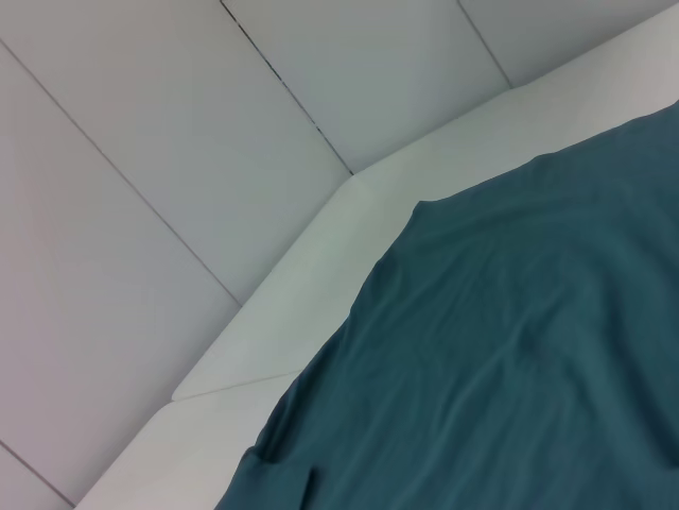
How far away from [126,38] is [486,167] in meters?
0.619

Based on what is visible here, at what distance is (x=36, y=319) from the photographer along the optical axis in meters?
0.888

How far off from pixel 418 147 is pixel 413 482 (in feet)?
2.644

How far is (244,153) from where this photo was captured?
3.832 feet

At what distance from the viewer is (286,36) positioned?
116.9 cm

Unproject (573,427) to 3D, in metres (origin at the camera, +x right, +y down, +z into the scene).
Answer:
(0.128, 0.095, 0.364)

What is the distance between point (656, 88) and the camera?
2.192ft

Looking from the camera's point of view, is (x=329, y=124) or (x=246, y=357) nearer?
(x=246, y=357)

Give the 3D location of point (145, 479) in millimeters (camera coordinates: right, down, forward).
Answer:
(-230, 257, 750)

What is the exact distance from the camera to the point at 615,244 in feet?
1.587

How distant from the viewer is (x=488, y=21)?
973mm

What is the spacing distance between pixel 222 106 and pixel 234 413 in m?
0.620

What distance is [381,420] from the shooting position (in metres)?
0.503

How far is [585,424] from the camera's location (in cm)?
35.9

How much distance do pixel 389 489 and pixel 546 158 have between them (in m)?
0.420

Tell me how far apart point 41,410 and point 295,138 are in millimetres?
658

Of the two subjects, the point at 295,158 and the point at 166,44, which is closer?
the point at 166,44

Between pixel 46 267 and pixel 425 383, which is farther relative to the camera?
pixel 46 267

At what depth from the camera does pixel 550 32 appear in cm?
94.3

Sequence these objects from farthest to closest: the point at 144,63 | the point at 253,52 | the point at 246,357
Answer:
the point at 253,52 > the point at 144,63 > the point at 246,357

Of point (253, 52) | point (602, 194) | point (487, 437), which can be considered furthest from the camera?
point (253, 52)

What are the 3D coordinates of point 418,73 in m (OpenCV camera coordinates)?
(0.124, -0.310, 1.090)

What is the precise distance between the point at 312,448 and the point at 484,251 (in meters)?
0.246
